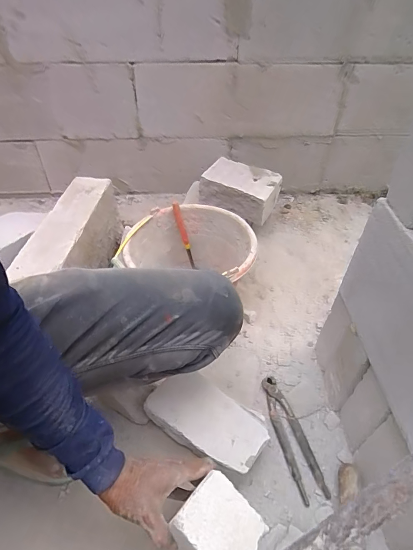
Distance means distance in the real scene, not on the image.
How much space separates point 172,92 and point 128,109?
139 mm

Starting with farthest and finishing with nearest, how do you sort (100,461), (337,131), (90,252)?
1. (337,131)
2. (90,252)
3. (100,461)

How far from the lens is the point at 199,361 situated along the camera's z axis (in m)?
0.473

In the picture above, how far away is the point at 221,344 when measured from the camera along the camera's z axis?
463mm

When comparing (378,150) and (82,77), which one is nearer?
(82,77)

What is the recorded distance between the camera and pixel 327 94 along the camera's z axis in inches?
37.92

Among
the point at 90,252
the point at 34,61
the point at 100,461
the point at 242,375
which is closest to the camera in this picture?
the point at 100,461

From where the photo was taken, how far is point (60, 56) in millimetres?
909

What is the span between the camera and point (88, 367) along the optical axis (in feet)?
1.405

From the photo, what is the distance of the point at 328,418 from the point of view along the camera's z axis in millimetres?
649

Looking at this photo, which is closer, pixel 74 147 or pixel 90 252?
pixel 90 252

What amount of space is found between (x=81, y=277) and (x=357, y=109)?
94.9cm

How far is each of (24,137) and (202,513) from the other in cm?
106.9

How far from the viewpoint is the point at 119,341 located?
17.10 inches

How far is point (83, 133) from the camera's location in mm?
1036

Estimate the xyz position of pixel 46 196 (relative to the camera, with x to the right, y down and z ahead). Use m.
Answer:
(-0.535, -0.264, 1.152)

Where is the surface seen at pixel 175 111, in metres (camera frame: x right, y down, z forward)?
(-0.089, -0.476, 1.003)

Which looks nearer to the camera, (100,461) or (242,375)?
(100,461)

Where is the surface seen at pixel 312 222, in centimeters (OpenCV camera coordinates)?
(32.9, -16.3, 106.9)

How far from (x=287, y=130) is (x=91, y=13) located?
0.599 metres

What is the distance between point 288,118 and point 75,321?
2.889 ft

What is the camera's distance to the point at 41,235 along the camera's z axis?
727mm

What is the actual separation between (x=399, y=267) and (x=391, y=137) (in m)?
0.781
